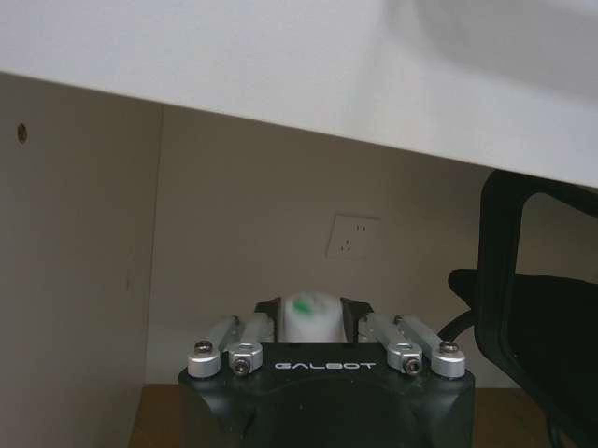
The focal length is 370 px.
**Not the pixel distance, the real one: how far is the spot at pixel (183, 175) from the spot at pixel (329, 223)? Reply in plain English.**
They're about 273 millimetres apart.

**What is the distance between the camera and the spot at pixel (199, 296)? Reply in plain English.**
That's 680 millimetres.

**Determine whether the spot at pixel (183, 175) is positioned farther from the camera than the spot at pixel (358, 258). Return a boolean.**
false

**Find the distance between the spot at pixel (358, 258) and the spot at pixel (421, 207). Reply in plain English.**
My estimate is 162 millimetres.

